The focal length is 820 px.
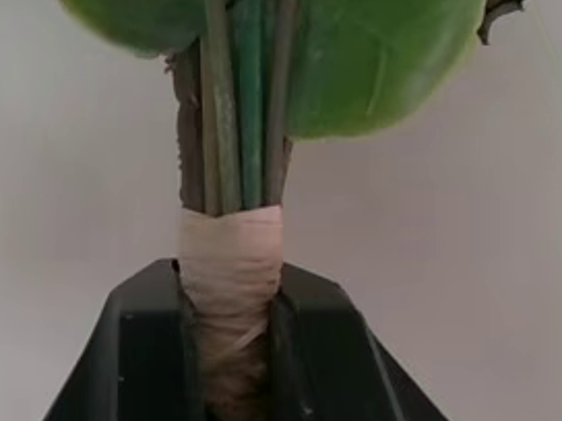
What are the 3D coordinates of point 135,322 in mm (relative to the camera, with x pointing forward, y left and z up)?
(75, 14, -11)

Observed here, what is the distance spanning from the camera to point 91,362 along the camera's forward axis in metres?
0.07

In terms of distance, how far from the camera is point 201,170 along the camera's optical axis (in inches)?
3.41

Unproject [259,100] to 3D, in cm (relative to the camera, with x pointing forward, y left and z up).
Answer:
(8.5, 0.2, 1.1)

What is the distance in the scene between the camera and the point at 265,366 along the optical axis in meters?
0.09

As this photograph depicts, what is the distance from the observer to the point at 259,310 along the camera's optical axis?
0.09m

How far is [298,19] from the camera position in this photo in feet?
0.28

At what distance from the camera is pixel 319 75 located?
0.284 feet

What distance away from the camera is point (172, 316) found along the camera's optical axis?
7.7 centimetres

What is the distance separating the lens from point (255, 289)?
0.09 metres

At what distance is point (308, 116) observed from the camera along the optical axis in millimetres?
87

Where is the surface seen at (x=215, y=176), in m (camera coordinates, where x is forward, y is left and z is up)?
(0.085, 0.007, 0.004)
